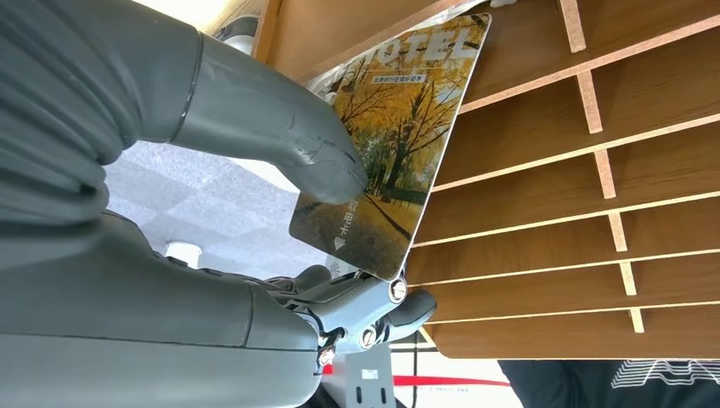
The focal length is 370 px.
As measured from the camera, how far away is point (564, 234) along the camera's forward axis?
15.5 cm

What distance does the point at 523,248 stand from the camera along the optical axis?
0.534 feet

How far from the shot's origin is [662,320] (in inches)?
6.79

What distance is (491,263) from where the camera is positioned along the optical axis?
169 mm

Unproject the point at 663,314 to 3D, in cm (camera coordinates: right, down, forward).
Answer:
(14.5, 5.0, 17.3)

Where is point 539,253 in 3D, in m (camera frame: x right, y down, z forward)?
(0.078, 0.019, 0.157)

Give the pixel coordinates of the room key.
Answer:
(387, 161)

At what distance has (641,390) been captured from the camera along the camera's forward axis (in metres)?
0.644

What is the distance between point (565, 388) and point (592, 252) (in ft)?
2.309

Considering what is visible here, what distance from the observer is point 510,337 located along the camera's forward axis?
21.3 centimetres

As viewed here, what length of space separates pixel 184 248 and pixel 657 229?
303.3cm

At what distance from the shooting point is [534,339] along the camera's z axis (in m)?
0.205

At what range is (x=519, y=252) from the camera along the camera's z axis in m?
0.163

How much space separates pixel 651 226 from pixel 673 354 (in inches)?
3.05

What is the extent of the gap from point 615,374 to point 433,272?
70.3cm
